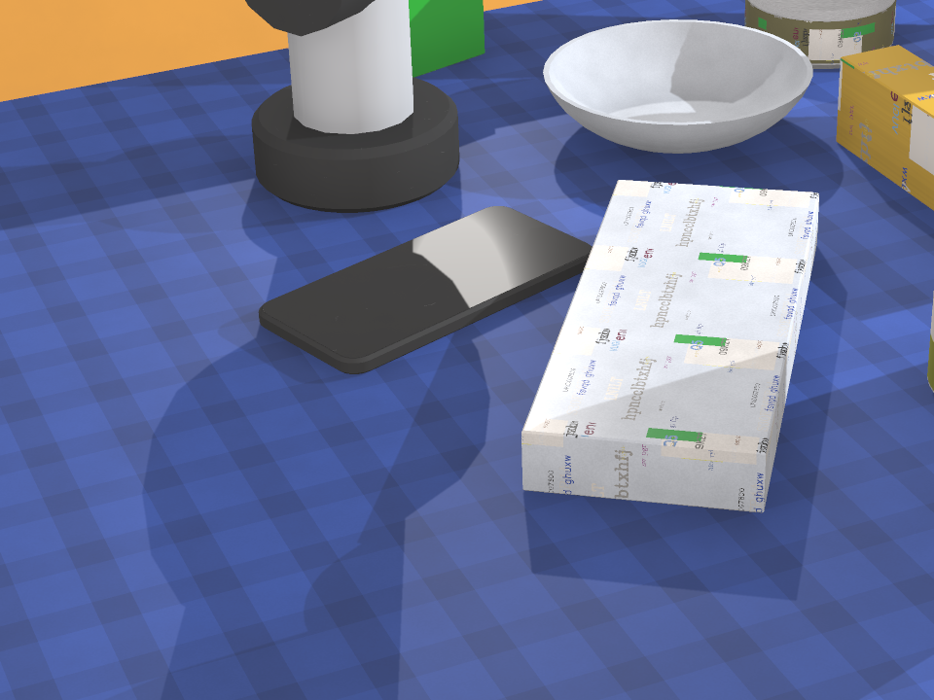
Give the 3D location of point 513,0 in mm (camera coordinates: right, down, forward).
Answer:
(36, -269, 1737)

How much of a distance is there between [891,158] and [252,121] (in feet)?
1.064

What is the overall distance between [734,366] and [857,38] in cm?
38.8

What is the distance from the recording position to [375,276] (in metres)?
1.053

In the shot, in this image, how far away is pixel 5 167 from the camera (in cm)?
119.2

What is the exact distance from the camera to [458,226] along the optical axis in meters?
1.095

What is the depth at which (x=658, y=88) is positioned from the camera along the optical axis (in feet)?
4.062

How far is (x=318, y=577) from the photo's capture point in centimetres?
86.0

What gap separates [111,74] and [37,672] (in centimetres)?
88.5

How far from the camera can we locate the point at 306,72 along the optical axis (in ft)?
3.679

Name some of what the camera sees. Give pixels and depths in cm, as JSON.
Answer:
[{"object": "box", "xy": [676, 349], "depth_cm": 94.4}, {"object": "phone", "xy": [424, 289], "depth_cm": 104.0}]

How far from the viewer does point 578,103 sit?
1206 millimetres

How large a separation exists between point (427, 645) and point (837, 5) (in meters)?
0.572

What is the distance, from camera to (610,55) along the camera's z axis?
1241 mm

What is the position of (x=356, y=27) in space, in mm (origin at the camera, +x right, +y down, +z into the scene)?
(-54, -157, 1102)

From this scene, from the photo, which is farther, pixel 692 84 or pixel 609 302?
pixel 692 84

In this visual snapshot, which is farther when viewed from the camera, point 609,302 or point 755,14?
point 755,14

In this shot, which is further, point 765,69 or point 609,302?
point 765,69
